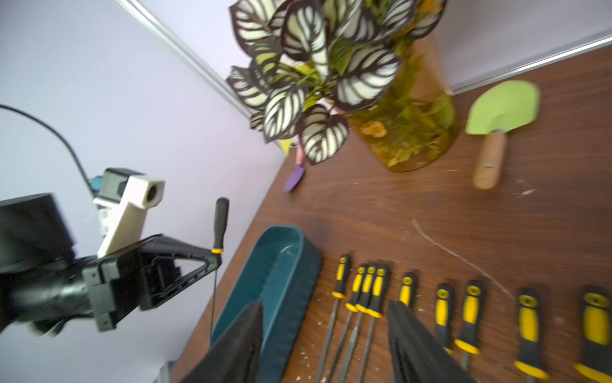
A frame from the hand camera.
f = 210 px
1. Should the TCP slide left or right to align with the dark teal storage box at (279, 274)?
Left.
2. Should the TCP slide left or right to align with the thin shaft at (332, 318)?
Right.
3. Should the TCP slide left or right to align with the wooden handle?
Right.
4. The wooden handle — depth? Roughly is fine.
250 millimeters.
